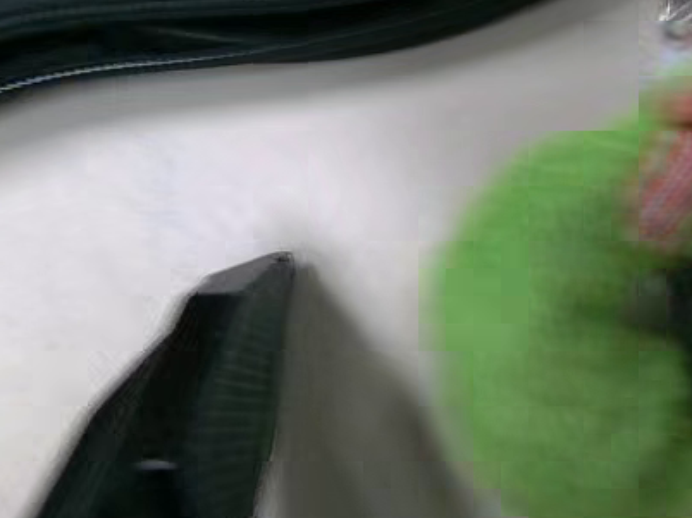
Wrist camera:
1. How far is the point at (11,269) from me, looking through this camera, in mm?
111
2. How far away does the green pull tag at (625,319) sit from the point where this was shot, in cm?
9
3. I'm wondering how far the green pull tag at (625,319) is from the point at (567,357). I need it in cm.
1
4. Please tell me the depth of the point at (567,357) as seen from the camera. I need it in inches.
4
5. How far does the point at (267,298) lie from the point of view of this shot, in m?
0.09
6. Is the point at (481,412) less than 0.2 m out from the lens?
Yes
